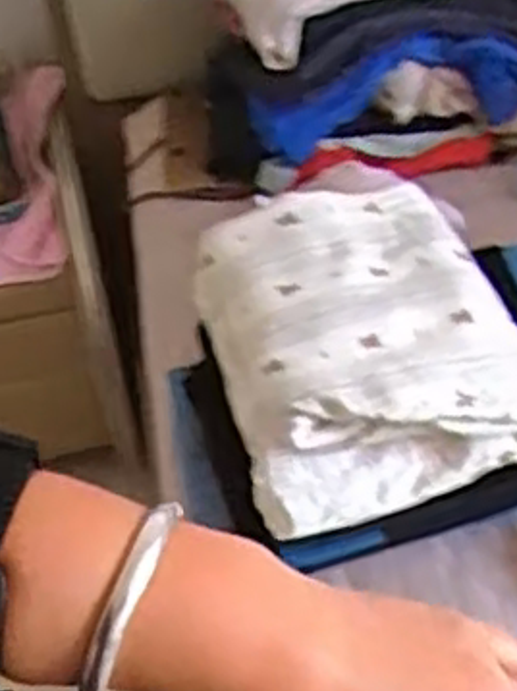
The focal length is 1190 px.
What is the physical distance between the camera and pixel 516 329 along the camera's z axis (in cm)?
86.1

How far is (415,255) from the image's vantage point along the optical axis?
0.96m

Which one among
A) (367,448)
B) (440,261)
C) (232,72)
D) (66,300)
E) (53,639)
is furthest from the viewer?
(66,300)

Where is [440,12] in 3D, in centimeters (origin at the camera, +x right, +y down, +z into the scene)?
(17.4, -31.5, 115.5)

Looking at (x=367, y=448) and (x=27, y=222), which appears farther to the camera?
(x=27, y=222)

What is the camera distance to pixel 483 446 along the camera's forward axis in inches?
32.36

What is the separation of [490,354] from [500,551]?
163mm

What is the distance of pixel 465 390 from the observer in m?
0.81

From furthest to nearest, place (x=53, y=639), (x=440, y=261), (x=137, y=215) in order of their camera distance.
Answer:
(x=137, y=215) > (x=440, y=261) > (x=53, y=639)

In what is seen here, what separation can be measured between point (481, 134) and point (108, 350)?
54.5cm

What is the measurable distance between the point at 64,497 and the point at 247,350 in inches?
21.08

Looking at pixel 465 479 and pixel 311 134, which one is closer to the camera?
pixel 465 479

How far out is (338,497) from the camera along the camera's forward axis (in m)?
0.83

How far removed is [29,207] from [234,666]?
124.6 cm

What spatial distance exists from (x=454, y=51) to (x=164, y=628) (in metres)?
0.95

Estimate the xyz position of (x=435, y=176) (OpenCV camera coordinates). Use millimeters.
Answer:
(182, -173, 1234)

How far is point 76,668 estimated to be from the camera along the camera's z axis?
0.35m

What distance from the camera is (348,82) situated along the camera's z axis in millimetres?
1180

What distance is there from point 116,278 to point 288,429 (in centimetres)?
72.1

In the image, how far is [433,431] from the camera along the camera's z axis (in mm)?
827

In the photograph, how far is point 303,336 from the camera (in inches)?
34.29

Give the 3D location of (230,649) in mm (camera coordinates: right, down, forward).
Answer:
(-8, 90, 345)

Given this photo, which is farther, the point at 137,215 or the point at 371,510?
the point at 137,215
